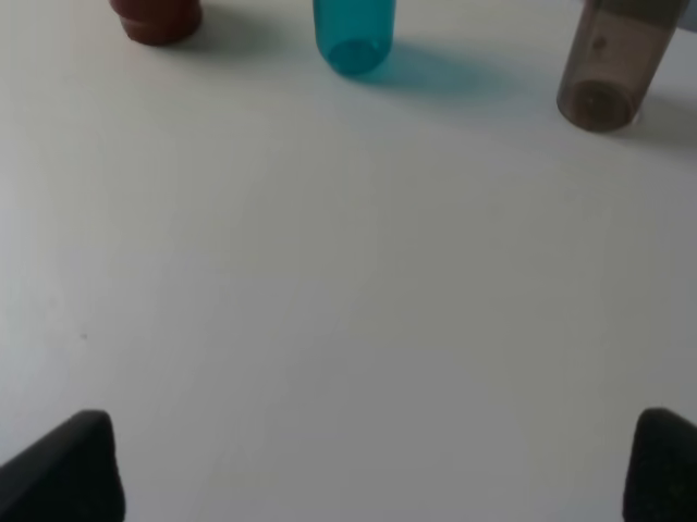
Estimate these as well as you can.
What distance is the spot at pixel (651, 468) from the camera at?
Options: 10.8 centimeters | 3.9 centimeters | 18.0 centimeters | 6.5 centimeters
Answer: 10.8 centimeters
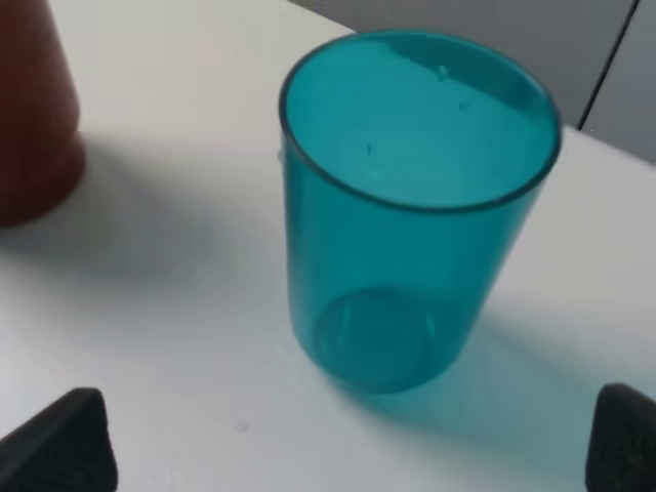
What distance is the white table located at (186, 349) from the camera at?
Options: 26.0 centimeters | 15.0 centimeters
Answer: 26.0 centimeters
